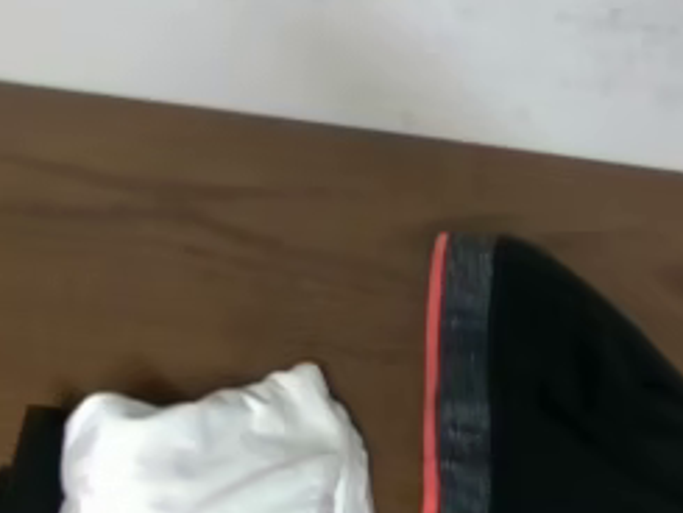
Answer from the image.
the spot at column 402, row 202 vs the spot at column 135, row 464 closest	The spot at column 135, row 464.
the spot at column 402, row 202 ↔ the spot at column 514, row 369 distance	18 centimeters.
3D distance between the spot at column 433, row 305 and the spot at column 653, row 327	17 centimeters.
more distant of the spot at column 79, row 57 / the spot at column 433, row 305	The spot at column 79, row 57.
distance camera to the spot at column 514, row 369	63 centimeters.
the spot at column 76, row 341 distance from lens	67 centimeters.
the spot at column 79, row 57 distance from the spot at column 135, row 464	39 centimeters.
